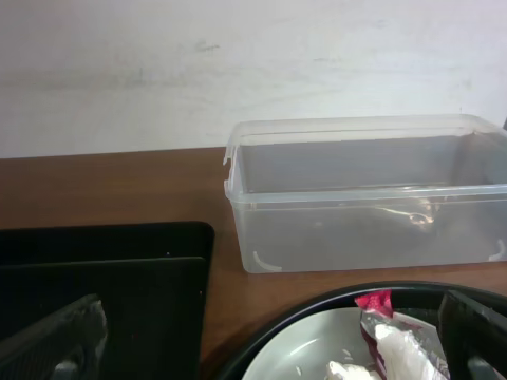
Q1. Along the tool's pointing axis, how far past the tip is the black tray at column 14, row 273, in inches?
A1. 8.0

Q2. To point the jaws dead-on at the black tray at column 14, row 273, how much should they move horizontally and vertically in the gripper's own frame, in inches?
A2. left by 10.4, down by 6.1

